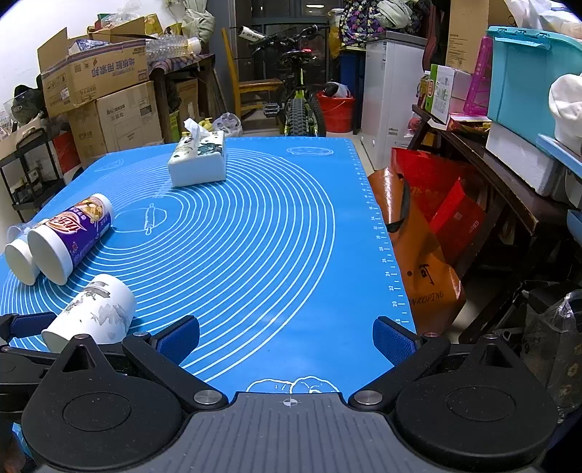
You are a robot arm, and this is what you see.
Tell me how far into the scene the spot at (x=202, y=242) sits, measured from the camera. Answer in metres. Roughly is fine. Close to 0.31 meters.
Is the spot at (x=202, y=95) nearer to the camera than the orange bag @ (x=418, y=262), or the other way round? Pretty sure it's the orange bag @ (x=418, y=262).
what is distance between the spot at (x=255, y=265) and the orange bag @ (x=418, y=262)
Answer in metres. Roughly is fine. The distance is about 0.46 meters.
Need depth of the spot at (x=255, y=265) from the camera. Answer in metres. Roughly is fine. The depth is 0.28 meters.
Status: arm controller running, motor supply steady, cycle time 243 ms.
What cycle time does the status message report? 243 ms
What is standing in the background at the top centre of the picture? A bicycle
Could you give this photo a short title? Blue Table in a Cluttered Room
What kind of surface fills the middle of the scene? A blue table with white curved lines
